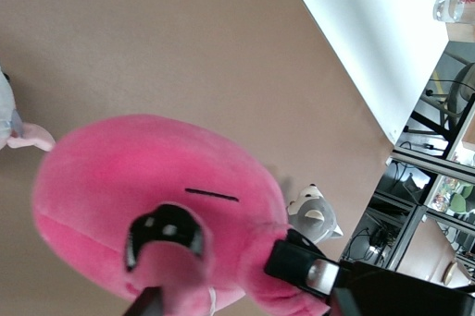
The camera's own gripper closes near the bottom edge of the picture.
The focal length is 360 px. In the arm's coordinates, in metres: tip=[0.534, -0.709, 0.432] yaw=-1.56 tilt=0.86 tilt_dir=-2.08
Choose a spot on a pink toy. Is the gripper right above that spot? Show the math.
Pink toy: pixel (128, 177)
Spot straight below the gripper: (216, 290)
Gap right in the image ≈ -0.002 m
Gap up in the image ≈ 0.038 m
Image right, in the arm's axes = (cos(yaw), sin(yaw)) = (cos(-1.56), sin(-1.56)) = (0.011, -1.000)
Image up, in the arm's axes = (-sin(yaw), cos(yaw)) = (1.000, 0.011)
Move = gap right × image right + gap up × image up = -0.002 × (0.011, -1.000) + 0.038 × (1.000, 0.011) = (0.038, 0.002) m
Goal = tip + move = (0.534, -0.709) + (0.038, 0.002) = (0.572, -0.707) m
Distance to move = √(0.038² + 0.002²) = 0.038 m
Lined up (within 0.02 m)? 0.038 ≥ 0.02, so no
